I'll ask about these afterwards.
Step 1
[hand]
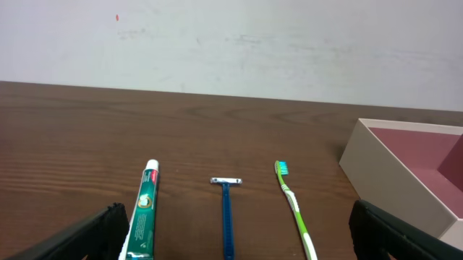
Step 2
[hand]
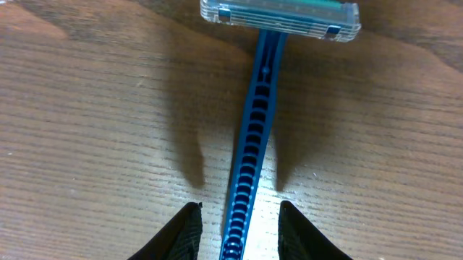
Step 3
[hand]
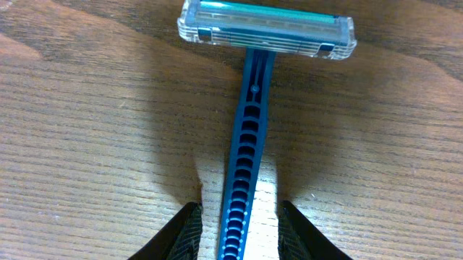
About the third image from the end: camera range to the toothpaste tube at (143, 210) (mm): 273
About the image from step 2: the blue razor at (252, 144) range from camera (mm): 89
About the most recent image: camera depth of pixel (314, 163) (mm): 89
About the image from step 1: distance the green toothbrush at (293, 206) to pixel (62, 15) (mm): 588
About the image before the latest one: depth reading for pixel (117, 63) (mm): 89
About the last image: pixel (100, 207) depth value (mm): 101
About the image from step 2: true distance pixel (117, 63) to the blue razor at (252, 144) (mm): 60
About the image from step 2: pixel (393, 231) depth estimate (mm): 109
